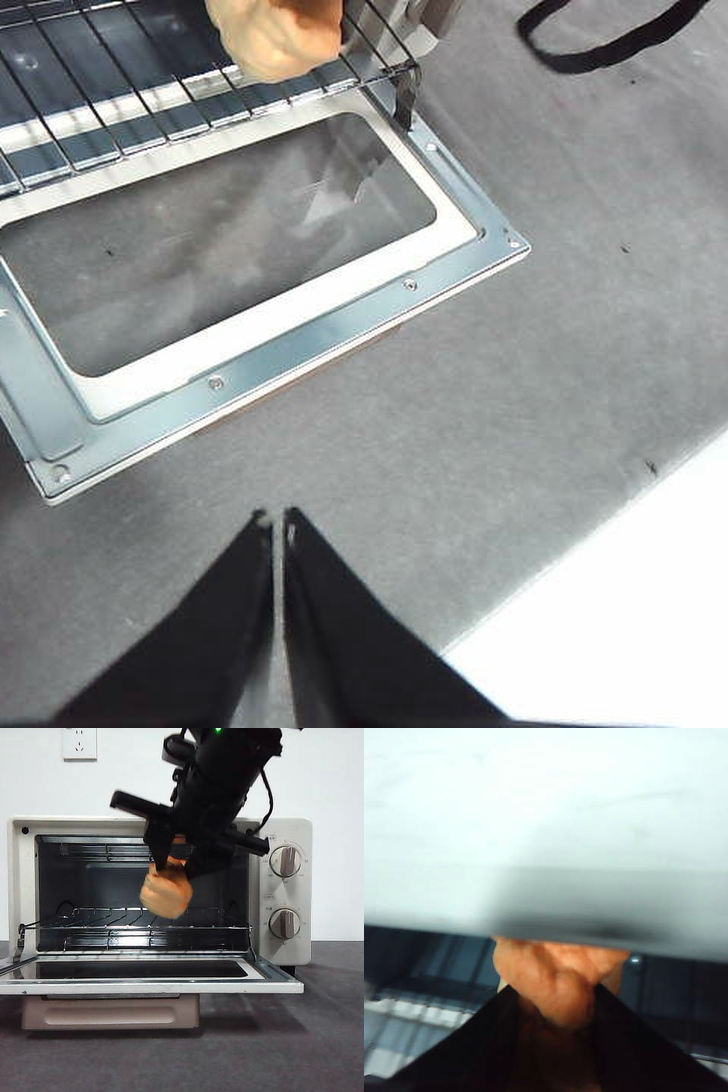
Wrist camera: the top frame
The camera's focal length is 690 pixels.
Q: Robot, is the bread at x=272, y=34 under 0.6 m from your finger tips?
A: yes
